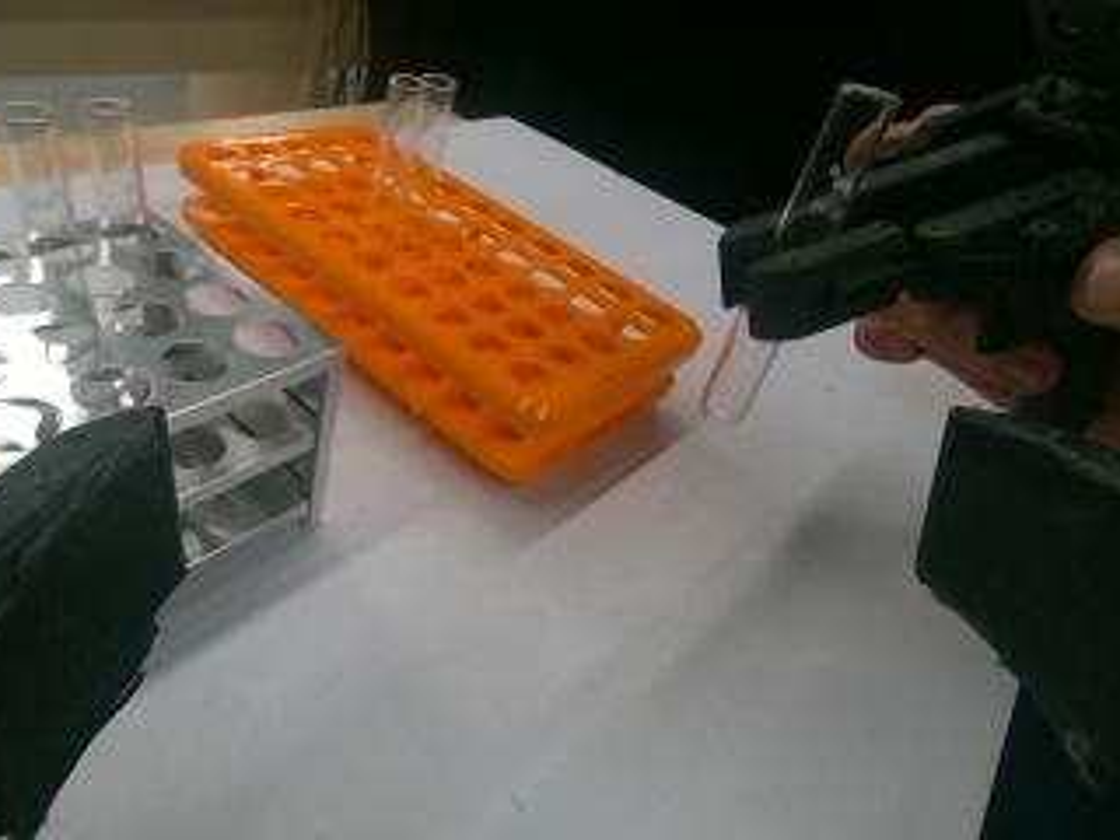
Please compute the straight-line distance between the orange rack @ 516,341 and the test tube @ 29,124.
17.3 centimeters.
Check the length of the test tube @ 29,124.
4.0 centimeters.
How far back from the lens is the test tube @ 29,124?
20.2 centimeters.
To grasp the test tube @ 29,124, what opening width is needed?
1.5 centimeters.
